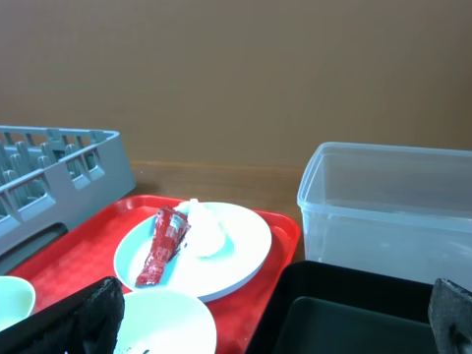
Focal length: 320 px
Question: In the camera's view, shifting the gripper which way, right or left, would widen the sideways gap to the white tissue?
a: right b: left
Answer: a

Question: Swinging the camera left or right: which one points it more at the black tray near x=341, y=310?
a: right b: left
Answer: a

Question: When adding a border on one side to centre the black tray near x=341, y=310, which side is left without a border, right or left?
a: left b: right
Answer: a

